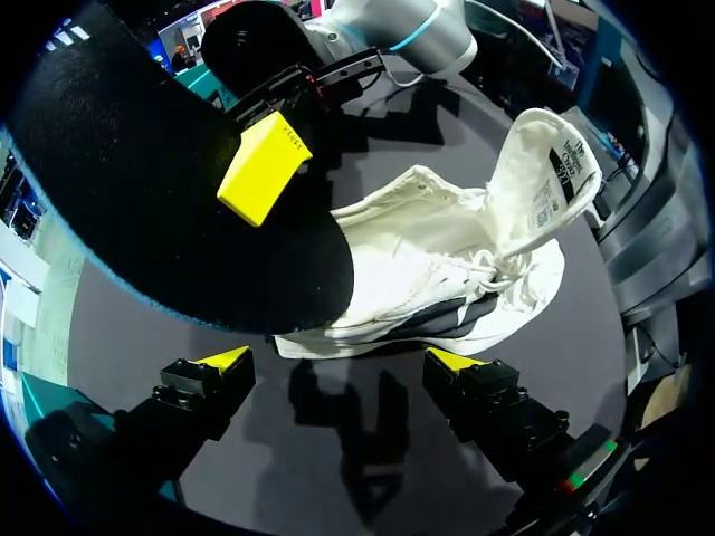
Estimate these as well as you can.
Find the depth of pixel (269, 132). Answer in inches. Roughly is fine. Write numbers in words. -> three inches
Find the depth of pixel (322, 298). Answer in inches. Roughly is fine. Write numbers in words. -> four inches
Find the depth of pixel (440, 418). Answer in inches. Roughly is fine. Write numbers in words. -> six inches
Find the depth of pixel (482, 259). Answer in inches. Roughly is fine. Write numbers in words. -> five inches
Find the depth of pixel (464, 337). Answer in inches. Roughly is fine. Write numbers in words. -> six inches
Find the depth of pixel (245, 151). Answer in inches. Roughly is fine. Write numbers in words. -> three inches
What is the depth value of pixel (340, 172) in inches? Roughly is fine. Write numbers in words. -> eleven inches
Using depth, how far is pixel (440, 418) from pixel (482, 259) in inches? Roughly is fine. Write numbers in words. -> five inches
